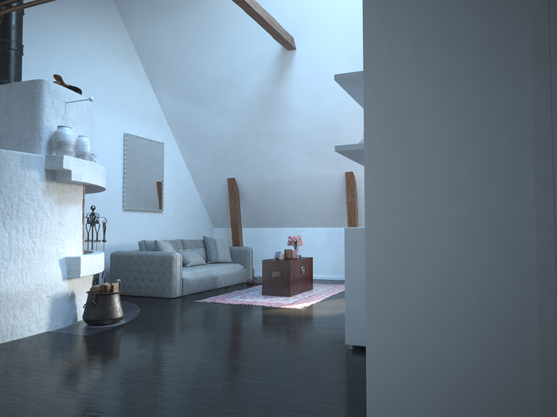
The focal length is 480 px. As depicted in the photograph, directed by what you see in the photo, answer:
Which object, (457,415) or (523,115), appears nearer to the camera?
(523,115)

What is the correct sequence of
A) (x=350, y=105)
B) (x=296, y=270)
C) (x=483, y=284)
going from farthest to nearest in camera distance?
(x=350, y=105)
(x=296, y=270)
(x=483, y=284)

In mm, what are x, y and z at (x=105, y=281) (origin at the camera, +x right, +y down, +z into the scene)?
(-2516, 1066, 7027)

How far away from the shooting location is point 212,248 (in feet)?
26.9

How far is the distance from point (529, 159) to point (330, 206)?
7.54 meters

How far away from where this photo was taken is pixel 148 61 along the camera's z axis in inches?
307

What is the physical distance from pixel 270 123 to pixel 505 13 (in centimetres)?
684

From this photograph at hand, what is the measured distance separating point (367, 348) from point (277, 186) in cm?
709

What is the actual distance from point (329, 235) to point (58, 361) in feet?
20.0

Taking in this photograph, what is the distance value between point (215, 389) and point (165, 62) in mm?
6187

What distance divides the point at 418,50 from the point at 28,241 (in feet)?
12.8

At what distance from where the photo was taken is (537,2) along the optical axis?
0.99 metres

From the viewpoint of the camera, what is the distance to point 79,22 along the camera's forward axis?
666 cm

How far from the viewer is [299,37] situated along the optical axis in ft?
22.2

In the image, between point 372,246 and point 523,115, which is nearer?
point 523,115

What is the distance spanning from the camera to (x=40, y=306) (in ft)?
13.9

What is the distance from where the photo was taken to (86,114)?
512 cm

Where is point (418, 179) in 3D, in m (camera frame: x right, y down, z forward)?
(0.40, -0.08, 1.37)

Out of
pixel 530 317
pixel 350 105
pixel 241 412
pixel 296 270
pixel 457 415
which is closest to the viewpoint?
pixel 530 317

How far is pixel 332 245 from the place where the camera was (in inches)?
348

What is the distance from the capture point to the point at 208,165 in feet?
28.9

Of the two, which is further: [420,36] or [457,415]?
[420,36]

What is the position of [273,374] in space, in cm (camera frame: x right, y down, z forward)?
(-3, 104, 300)
